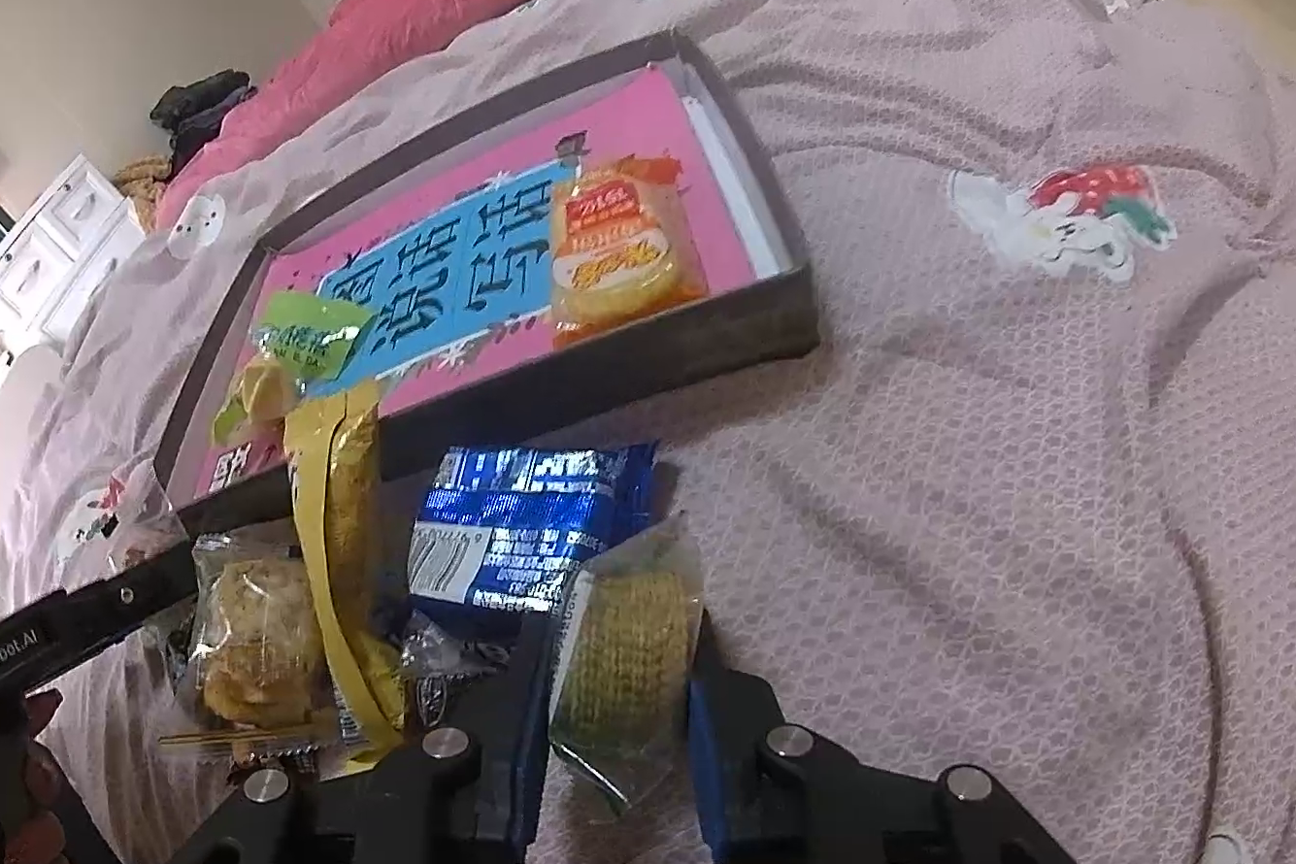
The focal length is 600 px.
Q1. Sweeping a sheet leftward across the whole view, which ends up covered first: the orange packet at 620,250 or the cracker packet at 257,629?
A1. The orange packet

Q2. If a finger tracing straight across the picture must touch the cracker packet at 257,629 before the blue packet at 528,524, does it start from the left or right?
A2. Left

